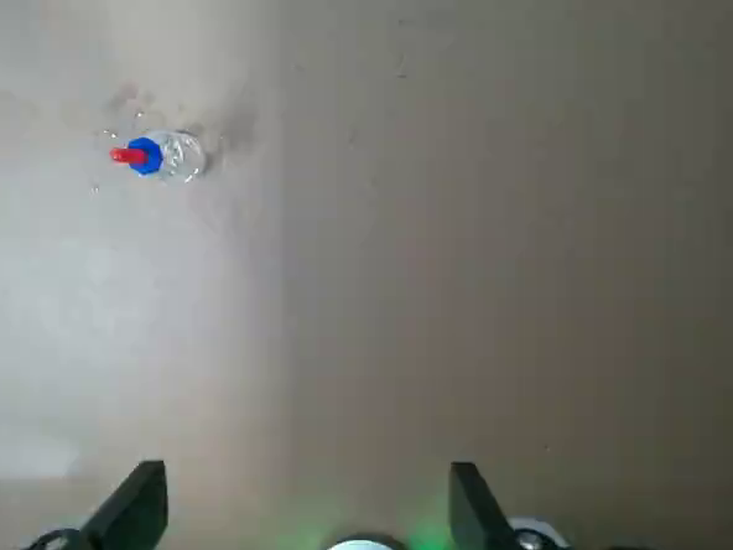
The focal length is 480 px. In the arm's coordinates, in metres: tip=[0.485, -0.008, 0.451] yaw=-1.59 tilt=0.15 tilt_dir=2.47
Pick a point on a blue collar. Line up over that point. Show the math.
Blue collar: at (146, 156)
Going straight down, the gripper lands at: (365, 258)
Error right in the picture ≈ -0.211 m
Error up in the picture ≈ 0.119 m
Picture right, in the arm's axes = (cos(yaw), sin(yaw)) = (cos(-1.59), sin(-1.59)) = (-0.019, -1.000)
Picture up, in the arm's axes = (-sin(yaw), cos(yaw)) = (1.000, -0.019)
Move = error right × picture right + error up × picture up = -0.211 × (-0.019, -1.000) + 0.119 × (1.000, -0.019) = (0.123, 0.209) m
Goal = tip + move = (0.485, -0.008) + (0.123, 0.209) = (0.608, 0.201) m
Length of the move = √(0.123² + 0.209²) = 0.243 m
Lined up before moving (within 0.02 m)? 0.243 ≥ 0.02, so no
